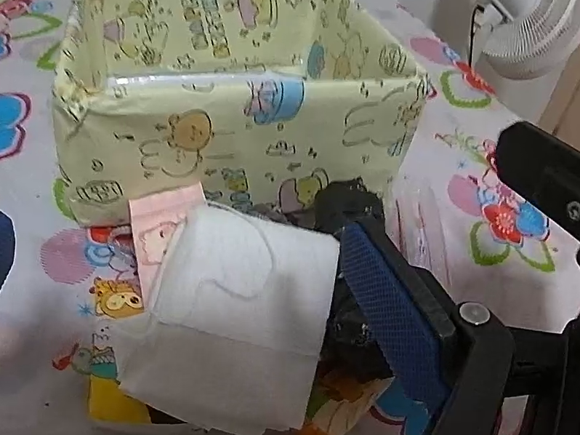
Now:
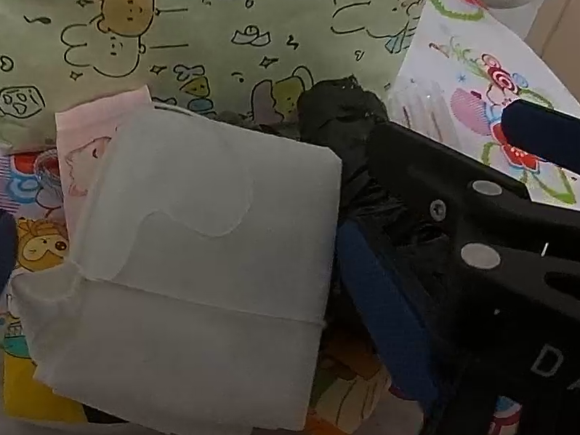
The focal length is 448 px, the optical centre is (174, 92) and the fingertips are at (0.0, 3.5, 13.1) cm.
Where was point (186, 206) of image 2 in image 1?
[229, 276]
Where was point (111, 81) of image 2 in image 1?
[174, 179]
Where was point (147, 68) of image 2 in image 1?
[202, 171]
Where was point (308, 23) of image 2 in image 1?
[325, 139]
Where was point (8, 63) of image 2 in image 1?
[98, 165]
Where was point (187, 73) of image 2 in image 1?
[231, 174]
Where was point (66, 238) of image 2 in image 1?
[139, 295]
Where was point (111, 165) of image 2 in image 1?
[178, 247]
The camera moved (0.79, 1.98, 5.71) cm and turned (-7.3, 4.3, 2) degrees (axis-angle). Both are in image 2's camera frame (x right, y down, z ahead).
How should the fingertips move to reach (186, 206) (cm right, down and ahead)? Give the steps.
In image 1: (229, 276)
Lens distortion: too large to triangulate
Depth by eye ≈ 11.1 cm
Right of the camera = (x - centre x) * depth / focal length = (186 - 174) * 11.1 / 448 = 0.3 cm
Down from the camera = (y - centre y) * depth / focal length = (206 - 92) * 11.1 / 448 = 2.8 cm
Offset = (right, down, depth) - fingertips = (0.3, 2.8, 11.1) - (0.0, 3.5, 13.1) = (0.3, -0.7, -2.0) cm
Between the fingers? maybe
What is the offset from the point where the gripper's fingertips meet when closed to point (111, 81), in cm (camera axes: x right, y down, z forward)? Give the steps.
In image 1: (174, 179)
Lens distortion: small
Without the rotation = (174, 179) rotated by (7.3, -4.3, -2) degrees = (143, 122)
Parallax in y = 122 - 81 = 41 px
Pixels from centre = 122 - 92 = 30 px
Depth = (focal length * move down - pixels from centre * move ahead) / parallax = (448 * 1.98 - 30 * 5.71) / 41 = (887.04 - 171.3) / 41 = 715.74 / 41 = 17.5 cm
Right of the camera = (x - centre x) * depth / focal length = (111 - 174) * 17.5 / 448 = -2.5 cm
Down from the camera = (y - centre y) * depth / focal length = (81 - 92) * 17.5 / 448 = -0.4 cm
Offset = (right, down, depth) - fingertips = (-2.5, -0.4, 17.5) - (0.0, 3.5, 13.1) = (-2.5, -3.9, 4.4) cm
Between the fingers? no
